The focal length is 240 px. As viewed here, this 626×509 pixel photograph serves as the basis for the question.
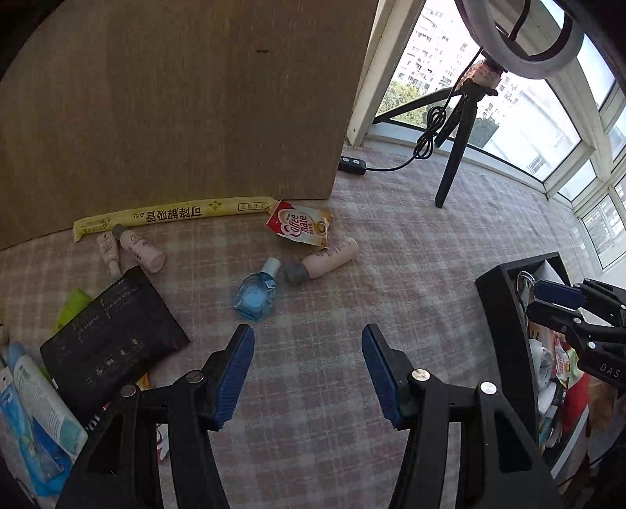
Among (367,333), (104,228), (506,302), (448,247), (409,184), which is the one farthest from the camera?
(409,184)

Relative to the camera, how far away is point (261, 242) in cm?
21.7

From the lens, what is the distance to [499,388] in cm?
19.5

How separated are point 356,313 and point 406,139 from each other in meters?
0.32

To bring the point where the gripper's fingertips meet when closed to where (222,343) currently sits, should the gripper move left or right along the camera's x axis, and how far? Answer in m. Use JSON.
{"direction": "left", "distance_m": 0.067}

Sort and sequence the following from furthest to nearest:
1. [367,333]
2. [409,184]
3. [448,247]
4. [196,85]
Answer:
[409,184] > [448,247] > [196,85] > [367,333]

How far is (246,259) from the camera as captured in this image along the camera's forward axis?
0.680ft

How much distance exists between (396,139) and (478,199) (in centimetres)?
18.3

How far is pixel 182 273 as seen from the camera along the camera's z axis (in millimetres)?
189

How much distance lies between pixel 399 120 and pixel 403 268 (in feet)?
0.91

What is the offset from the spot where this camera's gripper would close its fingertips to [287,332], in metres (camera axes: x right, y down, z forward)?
(-0.018, 0.019, 0.056)

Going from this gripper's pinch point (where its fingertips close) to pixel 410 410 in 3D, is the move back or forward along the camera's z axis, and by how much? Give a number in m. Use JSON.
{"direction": "back", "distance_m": 0.068}

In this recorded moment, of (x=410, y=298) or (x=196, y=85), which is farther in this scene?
(x=410, y=298)

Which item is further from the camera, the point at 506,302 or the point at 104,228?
the point at 506,302

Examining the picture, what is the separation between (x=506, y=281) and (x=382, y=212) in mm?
170

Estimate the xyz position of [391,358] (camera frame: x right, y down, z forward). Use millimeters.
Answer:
(32, 36, 86)

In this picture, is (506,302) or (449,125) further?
(449,125)

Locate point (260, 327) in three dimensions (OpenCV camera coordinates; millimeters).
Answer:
(-39, 49, 184)

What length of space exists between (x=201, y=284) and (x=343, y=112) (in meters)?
0.19

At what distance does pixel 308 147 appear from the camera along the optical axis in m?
0.20

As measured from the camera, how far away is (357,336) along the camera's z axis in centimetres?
19.6

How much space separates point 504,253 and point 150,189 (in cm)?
48.7

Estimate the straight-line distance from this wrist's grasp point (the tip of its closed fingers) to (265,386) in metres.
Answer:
0.07

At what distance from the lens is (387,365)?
0.270 feet

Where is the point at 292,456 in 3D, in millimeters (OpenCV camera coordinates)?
(-13, 146, 141)

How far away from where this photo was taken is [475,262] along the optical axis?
0.884 ft

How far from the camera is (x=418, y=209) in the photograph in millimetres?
285
